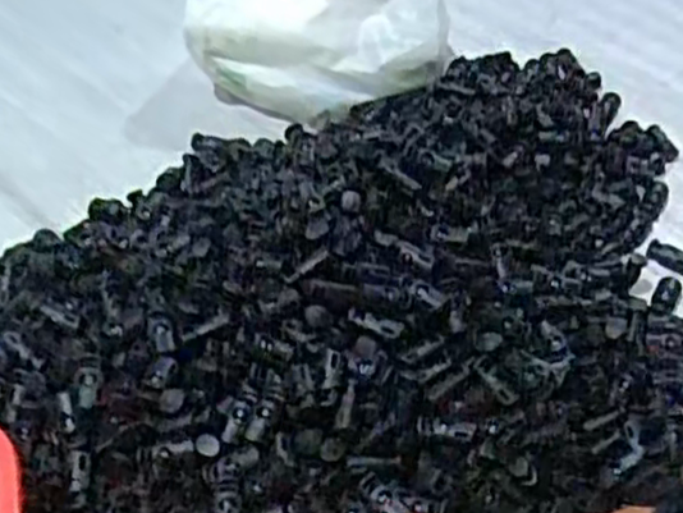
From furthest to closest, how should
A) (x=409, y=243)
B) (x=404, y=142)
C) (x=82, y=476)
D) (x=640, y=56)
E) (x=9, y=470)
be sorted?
(x=640, y=56), (x=404, y=142), (x=409, y=243), (x=82, y=476), (x=9, y=470)

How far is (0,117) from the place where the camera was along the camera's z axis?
61.4 centimetres

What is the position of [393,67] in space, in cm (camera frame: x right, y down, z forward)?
(3.3, -11.9, 59.1)

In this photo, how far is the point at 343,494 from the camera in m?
0.40

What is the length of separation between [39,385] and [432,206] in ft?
0.72

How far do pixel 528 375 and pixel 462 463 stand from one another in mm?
57

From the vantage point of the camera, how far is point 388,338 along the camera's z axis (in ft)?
1.42

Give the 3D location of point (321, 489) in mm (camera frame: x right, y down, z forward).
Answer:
(-9, 103, 395)

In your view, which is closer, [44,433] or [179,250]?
[44,433]

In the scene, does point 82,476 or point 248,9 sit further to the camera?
point 248,9

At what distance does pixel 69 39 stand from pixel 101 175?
0.484 ft

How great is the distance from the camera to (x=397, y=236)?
0.47 m

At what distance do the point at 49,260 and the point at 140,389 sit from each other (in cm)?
11.9

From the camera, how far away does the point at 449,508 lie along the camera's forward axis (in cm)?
39.8

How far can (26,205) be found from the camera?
56.5 cm

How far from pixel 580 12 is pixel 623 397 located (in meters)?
0.37

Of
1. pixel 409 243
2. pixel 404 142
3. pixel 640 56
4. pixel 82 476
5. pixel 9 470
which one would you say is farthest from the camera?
pixel 640 56

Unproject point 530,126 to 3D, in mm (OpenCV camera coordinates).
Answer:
(117, -80, 572)

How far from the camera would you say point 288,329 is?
430 millimetres

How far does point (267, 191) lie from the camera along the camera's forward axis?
50.1 centimetres

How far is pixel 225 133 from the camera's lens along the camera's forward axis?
1.971ft

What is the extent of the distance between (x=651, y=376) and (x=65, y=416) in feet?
0.94

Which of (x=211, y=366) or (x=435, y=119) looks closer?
(x=211, y=366)
